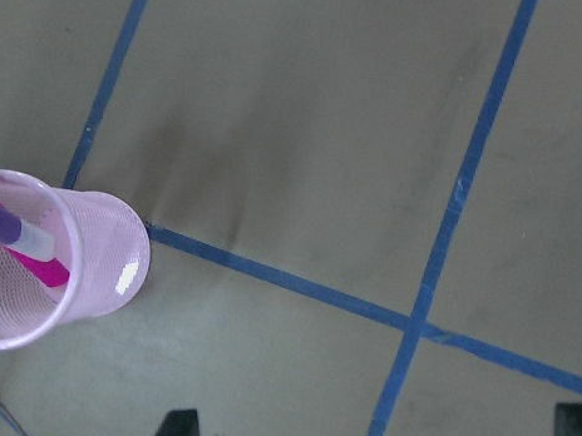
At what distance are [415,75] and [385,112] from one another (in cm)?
3.0

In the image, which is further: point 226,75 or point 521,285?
point 226,75

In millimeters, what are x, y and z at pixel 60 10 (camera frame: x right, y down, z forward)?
(-157, -142, 405)

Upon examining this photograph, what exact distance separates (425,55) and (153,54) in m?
0.180

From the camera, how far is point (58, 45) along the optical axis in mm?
404

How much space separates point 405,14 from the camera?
1.197 feet

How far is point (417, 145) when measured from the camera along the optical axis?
0.361m

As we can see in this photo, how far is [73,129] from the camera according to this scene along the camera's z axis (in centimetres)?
40.0

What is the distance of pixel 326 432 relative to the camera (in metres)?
0.365

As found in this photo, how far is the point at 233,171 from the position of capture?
0.380 m

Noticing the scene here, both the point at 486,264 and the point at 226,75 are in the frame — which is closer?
the point at 486,264

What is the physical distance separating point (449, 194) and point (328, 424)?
0.163 meters

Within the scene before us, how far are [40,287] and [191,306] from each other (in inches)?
3.92

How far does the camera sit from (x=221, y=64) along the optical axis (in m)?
0.384

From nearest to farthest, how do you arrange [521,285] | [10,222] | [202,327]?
1. [10,222]
2. [521,285]
3. [202,327]

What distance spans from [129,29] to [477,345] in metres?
0.306

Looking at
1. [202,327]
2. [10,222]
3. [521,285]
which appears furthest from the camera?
[202,327]

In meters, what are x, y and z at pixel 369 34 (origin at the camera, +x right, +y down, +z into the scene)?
(0.050, -0.118, 0.368)

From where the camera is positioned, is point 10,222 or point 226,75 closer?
point 10,222

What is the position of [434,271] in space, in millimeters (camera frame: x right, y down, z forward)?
(90, 33, 357)

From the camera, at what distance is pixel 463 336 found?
353 mm

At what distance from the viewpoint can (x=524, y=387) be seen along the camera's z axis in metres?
0.346

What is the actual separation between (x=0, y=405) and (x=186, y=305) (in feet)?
0.473
